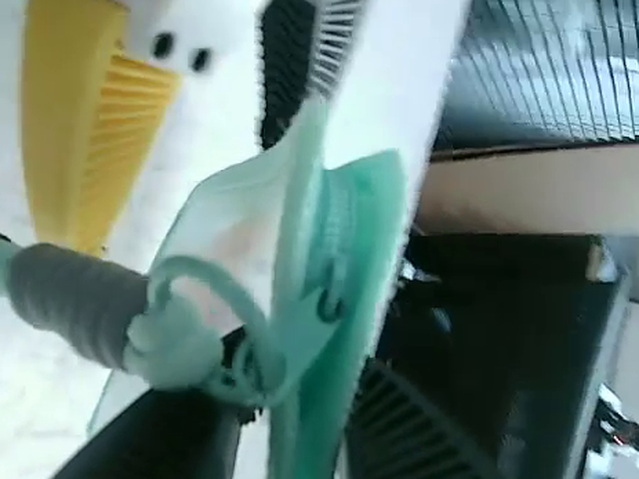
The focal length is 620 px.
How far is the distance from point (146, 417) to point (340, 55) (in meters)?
0.109

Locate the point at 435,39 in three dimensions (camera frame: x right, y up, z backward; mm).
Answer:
(122, 211, -668)

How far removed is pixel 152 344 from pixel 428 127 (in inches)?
24.21

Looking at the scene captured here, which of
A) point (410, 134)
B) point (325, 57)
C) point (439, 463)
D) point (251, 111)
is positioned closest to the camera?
point (439, 463)

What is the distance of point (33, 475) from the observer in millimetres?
316

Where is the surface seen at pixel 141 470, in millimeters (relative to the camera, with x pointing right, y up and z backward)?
(-26, -34, -91)

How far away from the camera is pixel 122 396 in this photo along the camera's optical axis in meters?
0.357

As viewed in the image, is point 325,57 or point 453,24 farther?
point 453,24

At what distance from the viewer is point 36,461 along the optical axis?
1.038 ft

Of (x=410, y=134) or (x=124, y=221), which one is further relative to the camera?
(x=410, y=134)

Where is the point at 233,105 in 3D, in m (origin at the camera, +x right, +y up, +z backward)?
(-0.056, 0.088, -0.412)

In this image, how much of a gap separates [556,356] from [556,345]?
0.013 metres

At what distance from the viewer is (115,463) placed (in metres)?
0.091

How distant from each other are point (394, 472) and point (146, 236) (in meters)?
0.292

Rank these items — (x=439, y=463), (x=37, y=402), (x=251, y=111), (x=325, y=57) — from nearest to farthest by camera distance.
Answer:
(x=439, y=463) < (x=325, y=57) < (x=37, y=402) < (x=251, y=111)

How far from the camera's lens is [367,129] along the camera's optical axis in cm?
57.0

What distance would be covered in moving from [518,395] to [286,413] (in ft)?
1.823

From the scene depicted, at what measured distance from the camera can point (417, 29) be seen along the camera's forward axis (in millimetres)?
629

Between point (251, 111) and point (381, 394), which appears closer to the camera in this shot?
point (381, 394)

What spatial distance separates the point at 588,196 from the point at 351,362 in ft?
3.770

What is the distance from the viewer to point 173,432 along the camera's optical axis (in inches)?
3.93

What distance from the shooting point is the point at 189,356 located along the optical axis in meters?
0.106

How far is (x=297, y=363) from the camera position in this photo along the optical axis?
0.107 meters
